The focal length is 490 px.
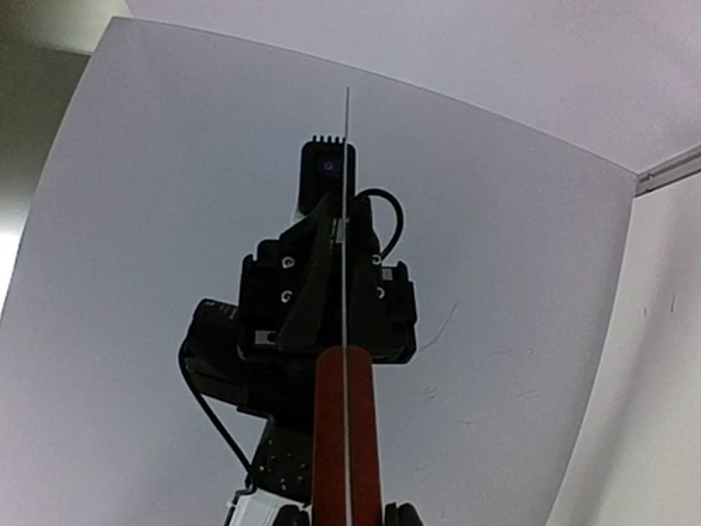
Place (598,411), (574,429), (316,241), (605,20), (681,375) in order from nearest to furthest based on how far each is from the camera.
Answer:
(316,241) < (605,20) < (681,375) < (598,411) < (574,429)

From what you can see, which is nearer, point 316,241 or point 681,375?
point 316,241

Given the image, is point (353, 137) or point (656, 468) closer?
point (656, 468)

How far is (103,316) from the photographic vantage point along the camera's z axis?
690 mm

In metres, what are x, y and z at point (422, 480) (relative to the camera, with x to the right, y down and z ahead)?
(0.109, 0.329, 0.683)

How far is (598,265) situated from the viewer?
730mm

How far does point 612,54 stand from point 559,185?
0.926ft

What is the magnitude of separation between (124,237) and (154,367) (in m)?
0.206

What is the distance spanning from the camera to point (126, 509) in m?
0.658

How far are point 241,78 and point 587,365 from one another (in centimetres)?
73.0

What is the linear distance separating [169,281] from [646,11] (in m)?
0.719

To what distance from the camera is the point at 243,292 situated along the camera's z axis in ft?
0.918

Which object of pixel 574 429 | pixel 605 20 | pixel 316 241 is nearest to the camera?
pixel 316 241

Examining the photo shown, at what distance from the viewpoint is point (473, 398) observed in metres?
0.700

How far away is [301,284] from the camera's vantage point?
0.242 m

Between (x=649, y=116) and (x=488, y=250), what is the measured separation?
0.320 m

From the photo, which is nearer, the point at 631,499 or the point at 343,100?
the point at 631,499

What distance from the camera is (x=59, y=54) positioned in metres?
1.094

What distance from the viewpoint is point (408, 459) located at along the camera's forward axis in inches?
27.00

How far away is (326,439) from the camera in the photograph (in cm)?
10.0

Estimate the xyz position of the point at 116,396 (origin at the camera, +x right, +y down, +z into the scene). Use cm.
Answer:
(-36.5, 20.6, 67.8)

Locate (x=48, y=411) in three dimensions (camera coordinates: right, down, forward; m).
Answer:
(-0.498, 0.239, 0.669)

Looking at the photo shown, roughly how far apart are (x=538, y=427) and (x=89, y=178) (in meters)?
0.826
